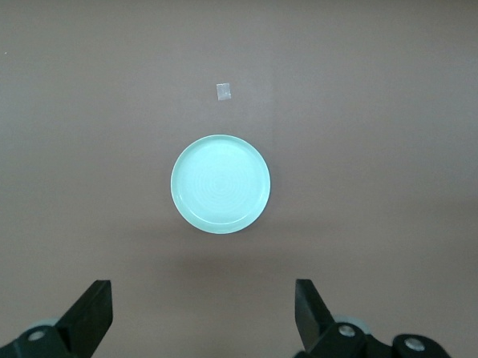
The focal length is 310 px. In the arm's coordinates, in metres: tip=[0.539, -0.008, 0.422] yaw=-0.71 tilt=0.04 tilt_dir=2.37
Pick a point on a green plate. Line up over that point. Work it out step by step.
Green plate: at (221, 183)
Where the gripper would land: (226, 183)
Error right in the image ≈ -0.009 m
Error up in the image ≈ 0.000 m
Image right, in the arm's axes = (cos(yaw), sin(yaw)) = (cos(-0.71), sin(-0.71)) = (0.758, -0.652)
Image up, in the arm's axes = (-sin(yaw), cos(yaw)) = (0.652, 0.758)
Move = error right × image right + error up × image up = -0.009 × (0.758, -0.652) + 0.000 × (0.652, 0.758) = (-0.007, 0.006) m
New position = tip + move = (0.539, -0.008) + (-0.007, 0.006) = (0.532, -0.002) m
Distance to move = √((-0.007)² + 0.006²) = 0.009 m
Lined up before the move (within 0.02 m)? 0.009 < 0.02, so yes
